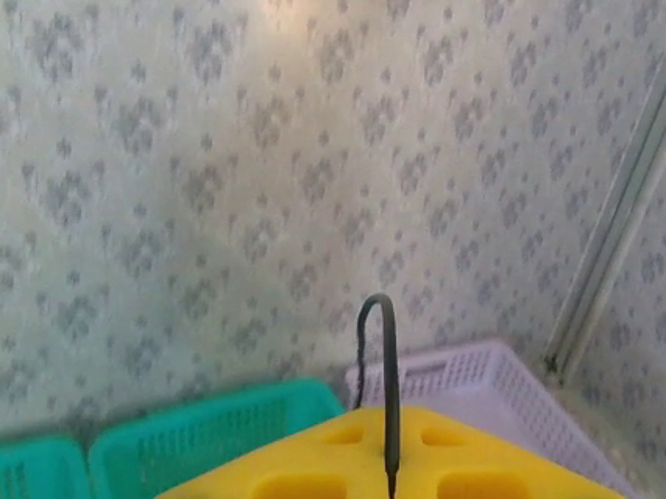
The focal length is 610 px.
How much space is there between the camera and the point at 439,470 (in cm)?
7.2

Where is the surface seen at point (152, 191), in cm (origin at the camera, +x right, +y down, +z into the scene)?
(-16.2, -5.3, 56.3)

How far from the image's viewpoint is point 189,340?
2.219 ft

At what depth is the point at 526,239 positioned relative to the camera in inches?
32.71

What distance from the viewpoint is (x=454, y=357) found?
863mm

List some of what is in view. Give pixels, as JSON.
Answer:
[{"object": "thin black cable", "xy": [389, 353]}]

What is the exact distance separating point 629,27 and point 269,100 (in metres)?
0.455

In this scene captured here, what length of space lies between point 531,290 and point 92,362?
23.64 inches

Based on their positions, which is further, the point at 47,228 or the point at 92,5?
the point at 47,228

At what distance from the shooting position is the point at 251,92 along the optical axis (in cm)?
54.9

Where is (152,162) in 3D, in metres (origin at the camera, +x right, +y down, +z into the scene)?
(-0.158, -0.077, 0.548)

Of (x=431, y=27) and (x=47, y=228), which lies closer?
(x=47, y=228)

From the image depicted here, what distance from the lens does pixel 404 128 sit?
640 millimetres

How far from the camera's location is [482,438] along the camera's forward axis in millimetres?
81

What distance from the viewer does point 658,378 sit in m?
0.863

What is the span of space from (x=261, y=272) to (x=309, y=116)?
0.180 meters

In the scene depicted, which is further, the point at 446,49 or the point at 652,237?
the point at 652,237

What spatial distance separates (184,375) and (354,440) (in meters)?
0.649
